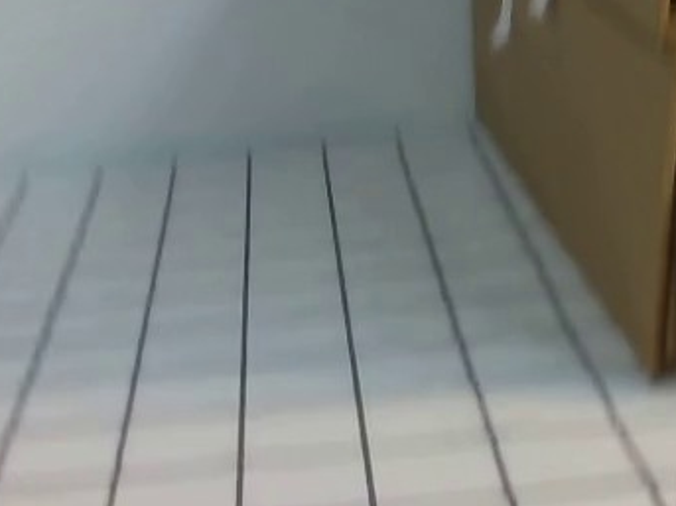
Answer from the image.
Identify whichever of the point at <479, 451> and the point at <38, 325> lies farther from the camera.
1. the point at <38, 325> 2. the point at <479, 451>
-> 1. the point at <38, 325>
